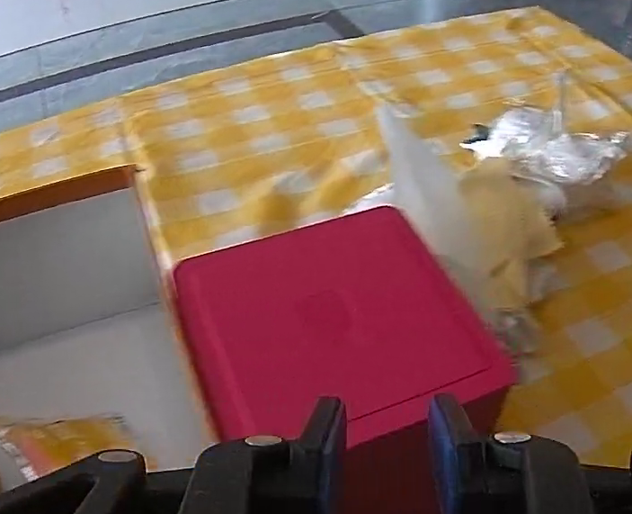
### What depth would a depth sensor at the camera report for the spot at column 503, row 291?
0.391 metres

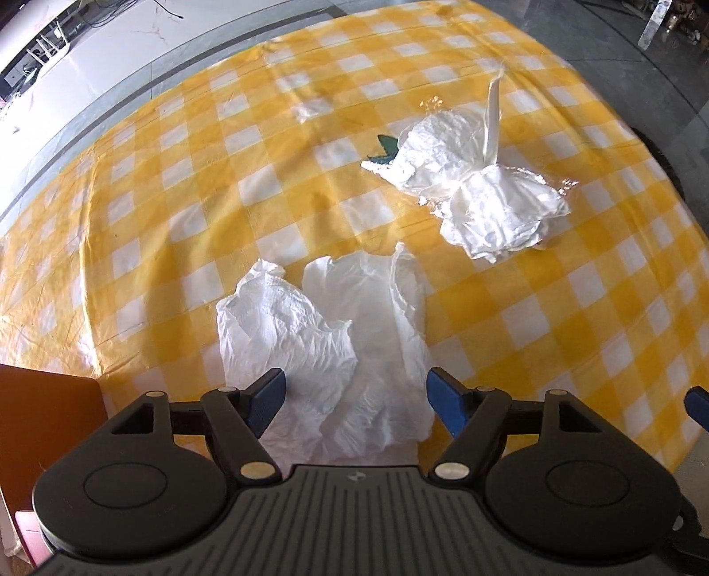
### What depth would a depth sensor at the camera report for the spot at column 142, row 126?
0.267 metres

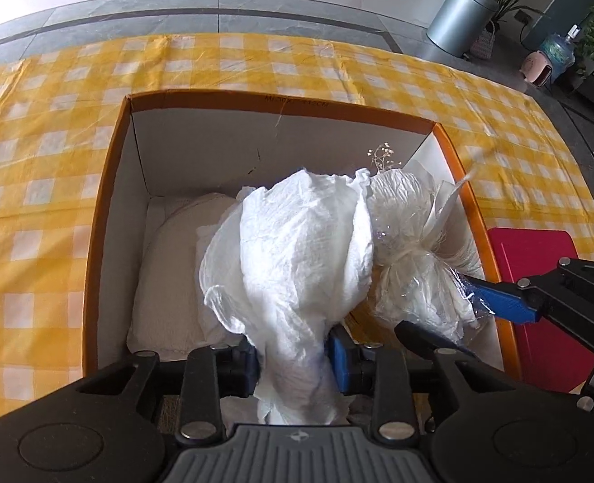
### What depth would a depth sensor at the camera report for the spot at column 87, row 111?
0.287 metres

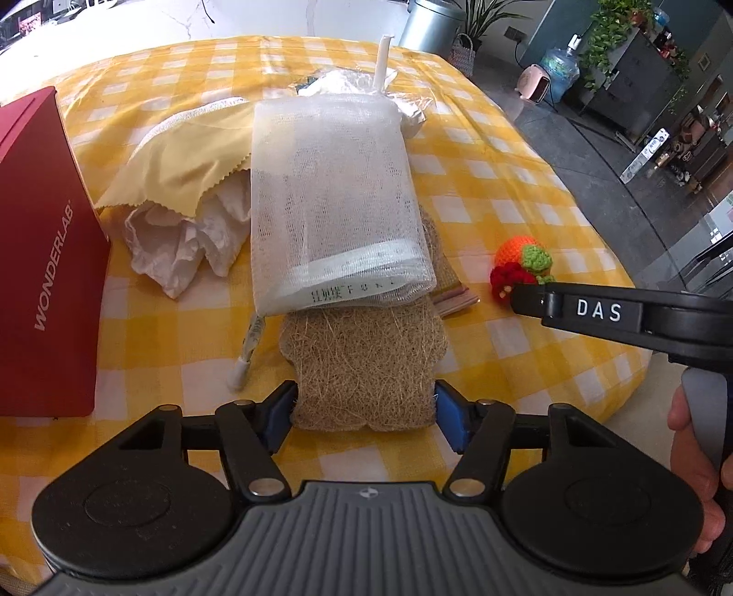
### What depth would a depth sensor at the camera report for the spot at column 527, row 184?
0.326 metres

